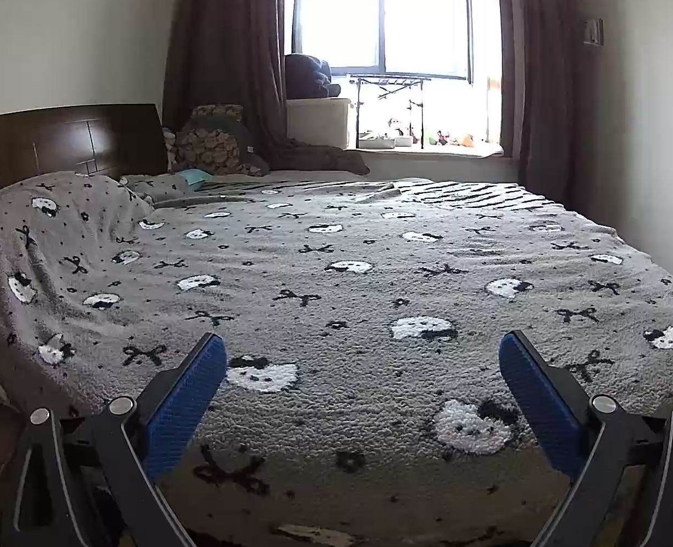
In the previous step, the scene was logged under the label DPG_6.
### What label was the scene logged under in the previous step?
The scene was logged under the label DPG_6.

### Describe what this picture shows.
A two-fingered gripper with blue pads faces a bed covered by a grey blanket with white cartoon faces and dark bows, with a bright window and dark curtains behind it.

### Can you tell me which is farther away, the spot at pixel (298, 447) or the point at (317, 120)?
the point at (317, 120)

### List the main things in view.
bed, patterned blanket, headboard, pillows, curtains, window, small folding table, gripper fingers

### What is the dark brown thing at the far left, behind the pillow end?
a wooden headboard

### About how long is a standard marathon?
A standard marathon is about 42.2 kilometres long.

